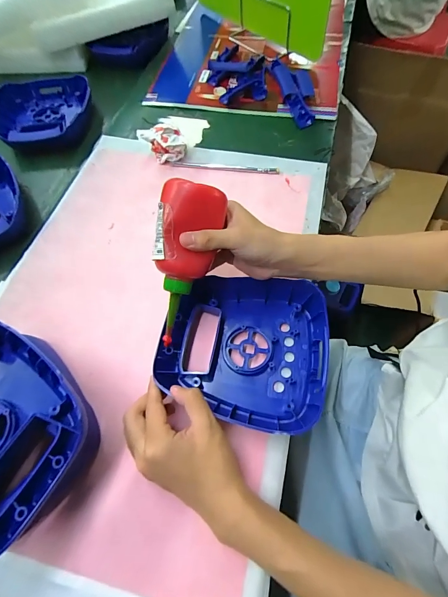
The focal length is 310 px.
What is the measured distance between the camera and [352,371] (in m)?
0.49

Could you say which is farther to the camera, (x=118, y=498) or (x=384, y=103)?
(x=384, y=103)

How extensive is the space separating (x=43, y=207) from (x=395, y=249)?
20.82 inches

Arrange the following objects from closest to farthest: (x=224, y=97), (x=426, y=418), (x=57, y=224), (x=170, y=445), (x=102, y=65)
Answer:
(x=170, y=445), (x=426, y=418), (x=57, y=224), (x=224, y=97), (x=102, y=65)

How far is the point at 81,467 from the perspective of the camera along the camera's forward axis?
0.33m

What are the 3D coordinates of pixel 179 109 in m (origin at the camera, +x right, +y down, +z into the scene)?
(-0.083, -0.361, 0.596)

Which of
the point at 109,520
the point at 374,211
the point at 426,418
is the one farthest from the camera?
the point at 374,211

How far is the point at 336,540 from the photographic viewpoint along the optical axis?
1.218 ft

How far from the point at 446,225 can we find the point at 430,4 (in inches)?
34.14

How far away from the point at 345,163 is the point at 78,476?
3.418 ft

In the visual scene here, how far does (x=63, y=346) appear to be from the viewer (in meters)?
0.39

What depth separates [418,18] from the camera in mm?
1160

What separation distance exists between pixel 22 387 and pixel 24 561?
154 millimetres

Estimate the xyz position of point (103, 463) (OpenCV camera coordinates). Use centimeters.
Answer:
(-12.3, 16.9, 33.2)

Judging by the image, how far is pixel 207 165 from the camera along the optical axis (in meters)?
0.52

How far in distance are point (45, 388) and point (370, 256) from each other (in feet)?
1.21

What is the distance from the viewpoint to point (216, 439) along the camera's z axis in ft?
0.94

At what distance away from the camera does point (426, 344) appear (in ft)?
1.40

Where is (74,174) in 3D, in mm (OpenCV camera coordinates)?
(-248, -208, 531)

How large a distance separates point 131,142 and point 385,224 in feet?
2.80

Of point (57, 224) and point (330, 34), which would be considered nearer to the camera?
point (57, 224)

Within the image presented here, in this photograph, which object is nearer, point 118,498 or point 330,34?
point 118,498

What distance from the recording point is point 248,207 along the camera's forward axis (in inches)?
19.36
